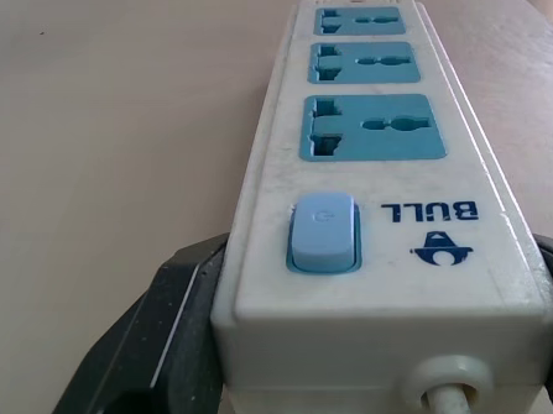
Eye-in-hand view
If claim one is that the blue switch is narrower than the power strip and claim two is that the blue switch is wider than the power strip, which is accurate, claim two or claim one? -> claim one
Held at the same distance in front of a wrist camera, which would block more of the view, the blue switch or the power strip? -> the power strip
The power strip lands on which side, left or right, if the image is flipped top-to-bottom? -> right
